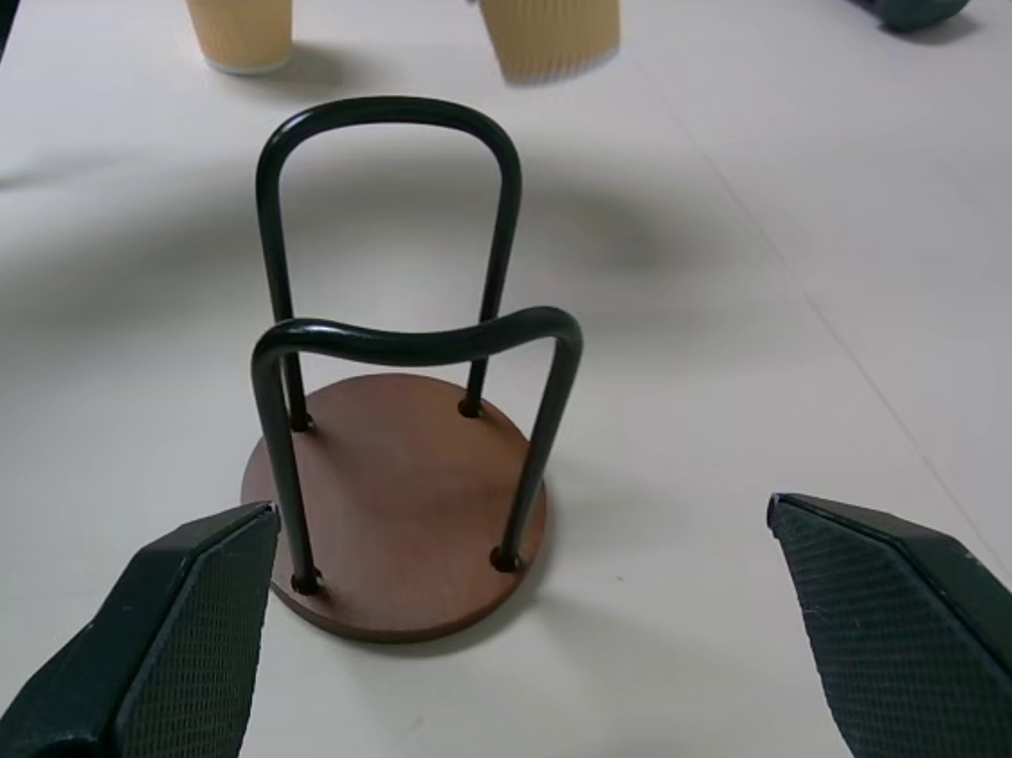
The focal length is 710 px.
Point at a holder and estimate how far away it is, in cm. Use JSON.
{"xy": [391, 470], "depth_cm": 24.6}
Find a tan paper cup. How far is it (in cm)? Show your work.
Position in the image: (243, 29)
Opposite edges: (197, 34), (290, 34)
Span in pixels = 290 - 197 = 93 px
True span ≈ 5.4 cm
Distance from the camera = focal length * true span / span in pixels = 710 * 5.4 / 93 = 41.2 cm
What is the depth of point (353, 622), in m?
0.21
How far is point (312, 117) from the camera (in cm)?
16.3
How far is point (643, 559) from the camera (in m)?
0.24
